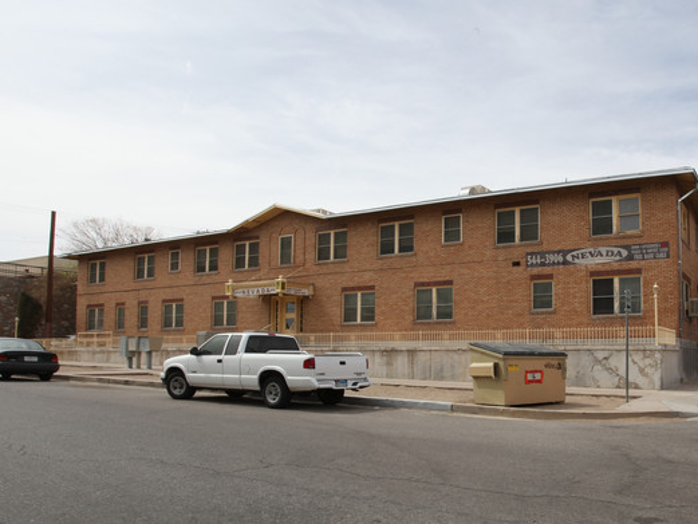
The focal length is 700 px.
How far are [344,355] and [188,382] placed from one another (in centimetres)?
391

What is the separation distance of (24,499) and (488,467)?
4.82m

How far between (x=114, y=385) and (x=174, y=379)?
18.3 feet

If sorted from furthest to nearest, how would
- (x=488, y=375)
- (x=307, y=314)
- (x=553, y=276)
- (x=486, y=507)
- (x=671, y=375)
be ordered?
(x=307, y=314)
(x=553, y=276)
(x=671, y=375)
(x=488, y=375)
(x=486, y=507)

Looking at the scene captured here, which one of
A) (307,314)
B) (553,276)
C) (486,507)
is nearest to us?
(486,507)

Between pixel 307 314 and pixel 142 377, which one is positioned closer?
pixel 142 377

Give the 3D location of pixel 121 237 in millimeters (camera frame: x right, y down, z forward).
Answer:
(-21569, -2285, 67071)

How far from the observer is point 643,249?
76.4 ft

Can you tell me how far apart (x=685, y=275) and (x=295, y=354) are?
54.1ft

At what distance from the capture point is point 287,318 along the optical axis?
32760mm

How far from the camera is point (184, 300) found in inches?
1441

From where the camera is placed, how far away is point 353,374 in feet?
50.9

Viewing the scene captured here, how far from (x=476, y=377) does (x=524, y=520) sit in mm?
9517

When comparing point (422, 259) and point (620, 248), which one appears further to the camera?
point (422, 259)

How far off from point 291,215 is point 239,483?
2640 centimetres

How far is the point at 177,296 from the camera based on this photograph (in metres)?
36.9

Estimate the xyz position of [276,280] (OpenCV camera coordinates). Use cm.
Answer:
(-318, 83, 3094)

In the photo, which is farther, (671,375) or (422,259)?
(422,259)

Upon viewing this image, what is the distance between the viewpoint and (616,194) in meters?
24.1

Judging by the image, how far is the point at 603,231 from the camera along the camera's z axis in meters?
24.2

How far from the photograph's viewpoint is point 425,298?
2809 centimetres

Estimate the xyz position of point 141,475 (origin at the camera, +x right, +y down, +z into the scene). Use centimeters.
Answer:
(-217, 223, 741)

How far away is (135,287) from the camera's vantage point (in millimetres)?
38973
